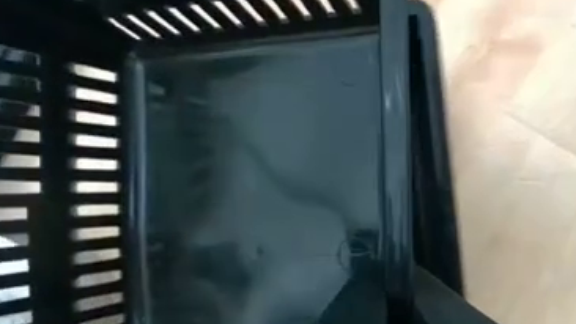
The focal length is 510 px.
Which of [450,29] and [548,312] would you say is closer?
[548,312]

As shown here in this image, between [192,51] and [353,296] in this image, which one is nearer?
[353,296]

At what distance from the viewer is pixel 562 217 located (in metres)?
0.18

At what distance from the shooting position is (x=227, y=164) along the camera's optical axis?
18.0 centimetres

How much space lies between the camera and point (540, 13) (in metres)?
0.20

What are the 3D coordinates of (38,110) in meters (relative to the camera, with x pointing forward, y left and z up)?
(0.171, 0.078, 0.016)

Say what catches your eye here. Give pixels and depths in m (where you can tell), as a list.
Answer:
- long side wall (387,150)
- black basket (200,228): 0.183 m

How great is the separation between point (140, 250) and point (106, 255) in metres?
0.01

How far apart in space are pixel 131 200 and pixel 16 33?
0.210 feet

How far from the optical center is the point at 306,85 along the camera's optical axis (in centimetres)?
17.2

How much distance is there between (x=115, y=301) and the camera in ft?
0.61

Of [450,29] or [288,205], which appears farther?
[450,29]

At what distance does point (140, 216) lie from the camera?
0.19m

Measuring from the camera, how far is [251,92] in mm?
179

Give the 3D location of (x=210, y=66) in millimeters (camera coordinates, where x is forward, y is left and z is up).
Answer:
(186, 27, 33)

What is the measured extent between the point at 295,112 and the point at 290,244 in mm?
44

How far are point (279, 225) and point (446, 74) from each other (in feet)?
0.31

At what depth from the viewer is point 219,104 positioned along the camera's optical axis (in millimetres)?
183
